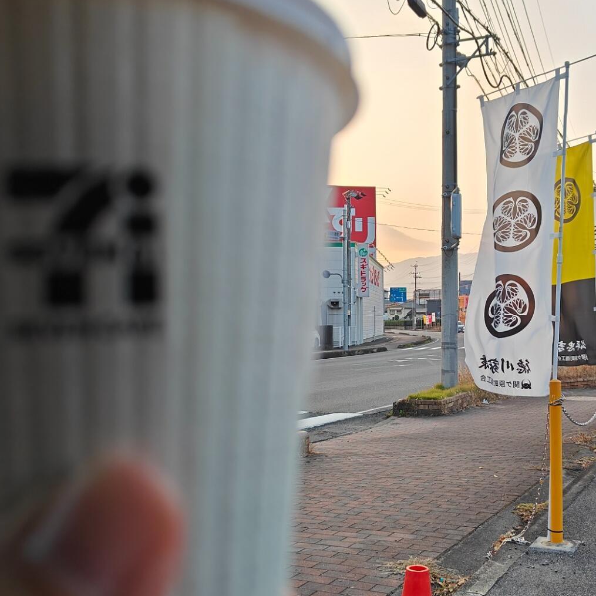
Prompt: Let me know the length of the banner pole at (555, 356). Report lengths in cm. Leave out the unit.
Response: 260

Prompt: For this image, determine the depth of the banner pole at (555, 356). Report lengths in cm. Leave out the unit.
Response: 508

